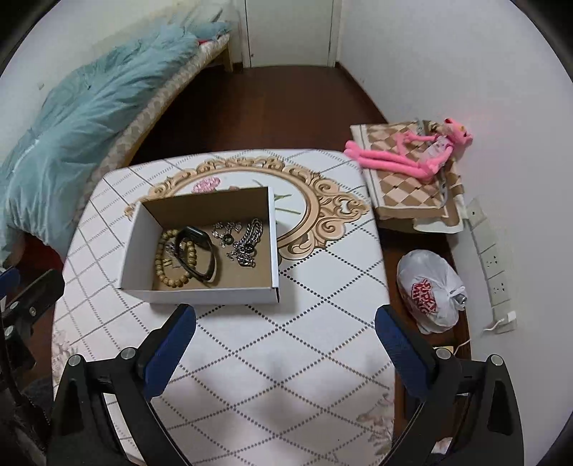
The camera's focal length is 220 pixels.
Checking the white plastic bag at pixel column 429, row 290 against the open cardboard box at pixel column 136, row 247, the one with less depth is the open cardboard box.
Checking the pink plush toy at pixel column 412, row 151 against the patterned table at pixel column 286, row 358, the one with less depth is the patterned table.
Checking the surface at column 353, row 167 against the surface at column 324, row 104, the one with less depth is the surface at column 353, row 167.
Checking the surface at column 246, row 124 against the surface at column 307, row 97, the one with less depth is the surface at column 246, row 124.
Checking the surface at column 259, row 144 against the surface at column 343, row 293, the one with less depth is the surface at column 343, row 293.
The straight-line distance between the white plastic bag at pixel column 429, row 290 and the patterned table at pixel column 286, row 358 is 0.485 m.
